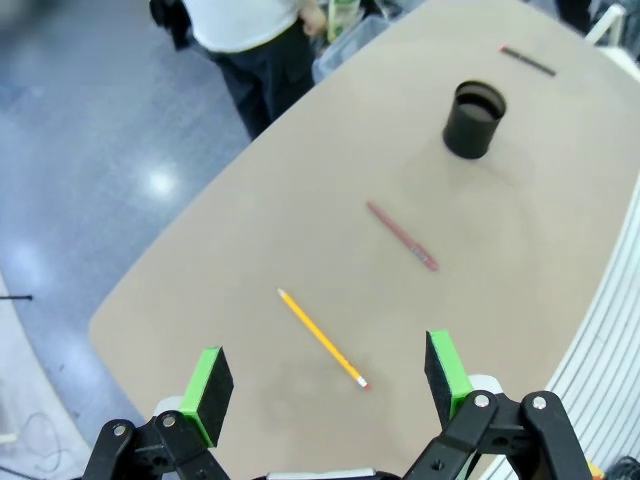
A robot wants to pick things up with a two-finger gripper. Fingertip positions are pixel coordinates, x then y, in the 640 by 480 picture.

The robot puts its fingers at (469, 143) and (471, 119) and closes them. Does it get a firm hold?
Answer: Yes

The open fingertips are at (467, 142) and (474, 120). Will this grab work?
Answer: Yes

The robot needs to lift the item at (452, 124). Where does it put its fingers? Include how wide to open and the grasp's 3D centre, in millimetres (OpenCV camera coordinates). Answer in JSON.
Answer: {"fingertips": [[444, 115], [497, 137]], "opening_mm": 86, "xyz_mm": [219, -184, 485]}

